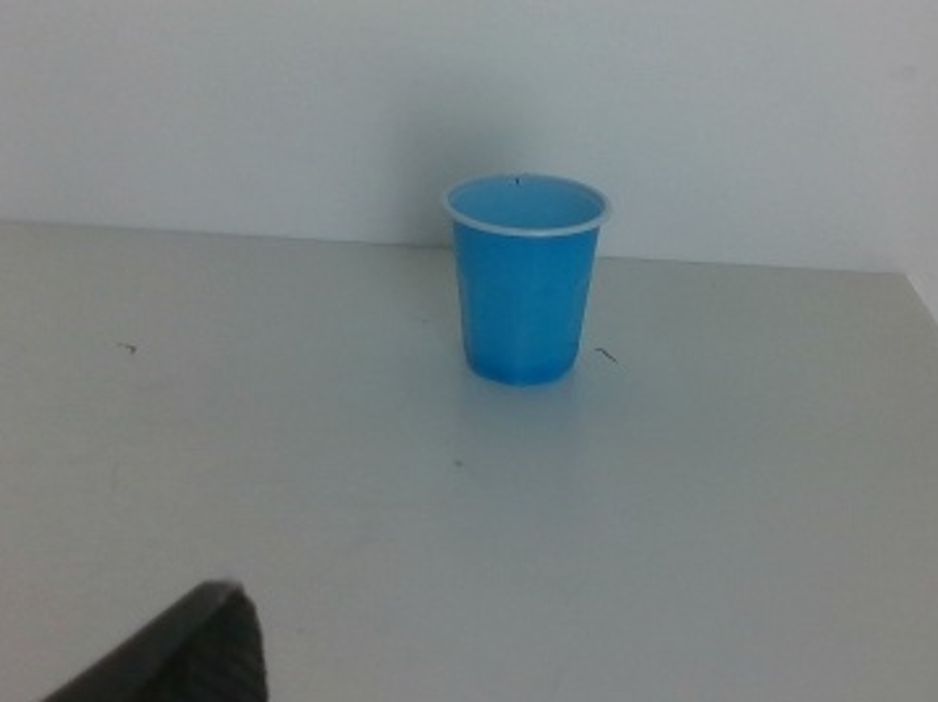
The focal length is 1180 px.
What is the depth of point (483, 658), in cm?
35.5
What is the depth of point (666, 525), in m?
0.423
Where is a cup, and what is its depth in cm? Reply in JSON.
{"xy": [543, 294], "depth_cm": 49.6}
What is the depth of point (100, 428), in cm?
46.3
